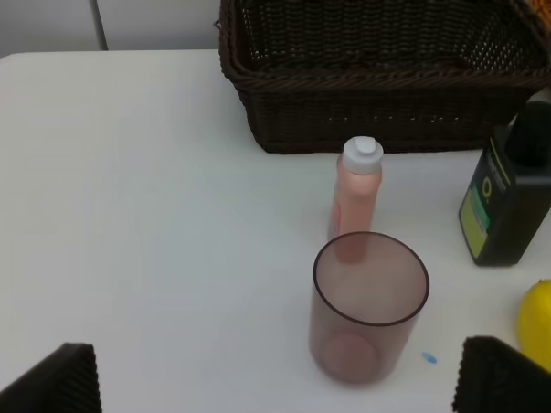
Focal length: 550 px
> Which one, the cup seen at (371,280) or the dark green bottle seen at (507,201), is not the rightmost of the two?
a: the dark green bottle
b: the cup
b
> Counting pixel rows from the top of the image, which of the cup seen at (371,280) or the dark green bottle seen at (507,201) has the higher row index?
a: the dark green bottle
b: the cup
b
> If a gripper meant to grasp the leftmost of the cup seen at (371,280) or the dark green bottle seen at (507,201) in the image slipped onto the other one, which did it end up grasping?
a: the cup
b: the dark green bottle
b
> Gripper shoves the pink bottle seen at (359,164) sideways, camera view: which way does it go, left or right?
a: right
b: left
a
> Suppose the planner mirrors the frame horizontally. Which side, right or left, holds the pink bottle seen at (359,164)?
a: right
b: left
b
